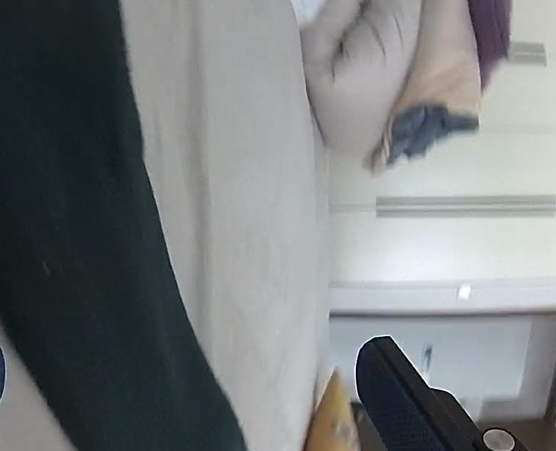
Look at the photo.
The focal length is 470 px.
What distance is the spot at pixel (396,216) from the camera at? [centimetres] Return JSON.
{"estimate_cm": 258.0}
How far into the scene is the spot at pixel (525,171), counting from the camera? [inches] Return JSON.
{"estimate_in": 93.5}
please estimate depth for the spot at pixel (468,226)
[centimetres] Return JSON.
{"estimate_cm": 250.7}
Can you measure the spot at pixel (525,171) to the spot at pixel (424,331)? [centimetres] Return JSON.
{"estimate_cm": 146.7}
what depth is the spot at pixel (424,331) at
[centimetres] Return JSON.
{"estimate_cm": 336.3}
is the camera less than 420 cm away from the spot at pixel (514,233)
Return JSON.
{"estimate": true}
